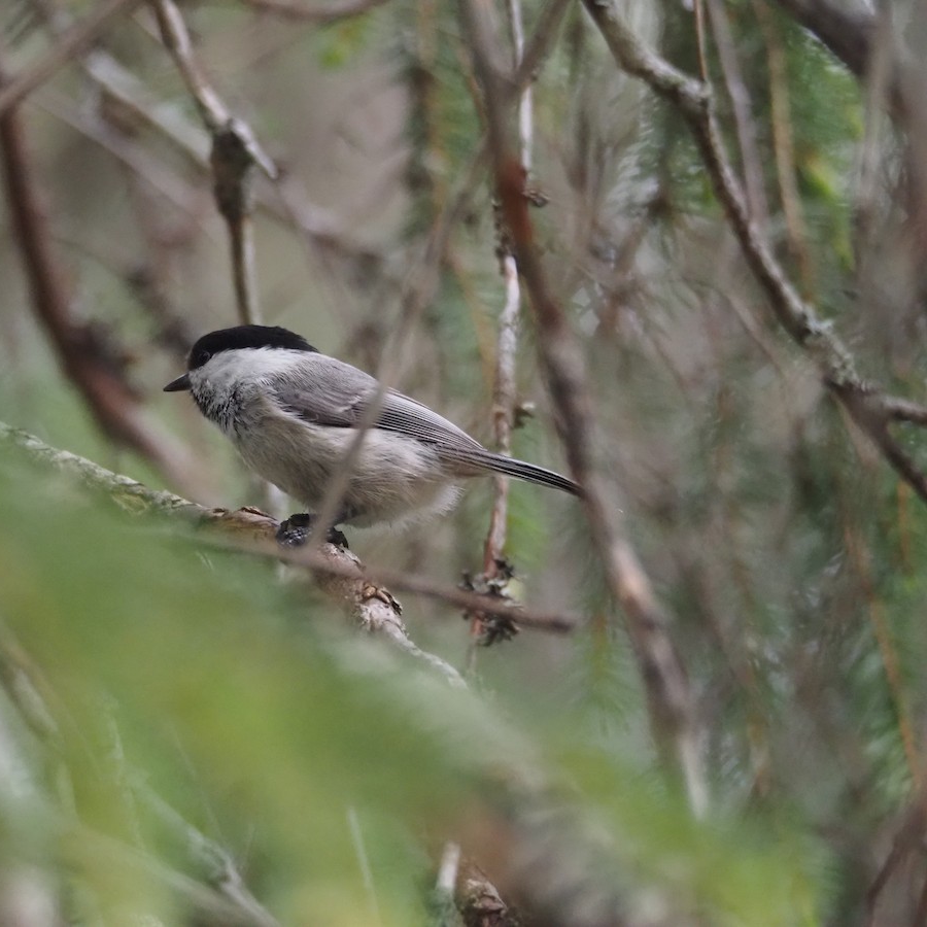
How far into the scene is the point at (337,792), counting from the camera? 22.8 centimetres
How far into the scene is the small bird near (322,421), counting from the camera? 47.3 centimetres
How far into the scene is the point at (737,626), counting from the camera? 39.8 centimetres
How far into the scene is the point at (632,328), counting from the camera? 42.2 centimetres
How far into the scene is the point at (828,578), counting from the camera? 39.1 centimetres
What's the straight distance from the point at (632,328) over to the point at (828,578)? 7.6 centimetres
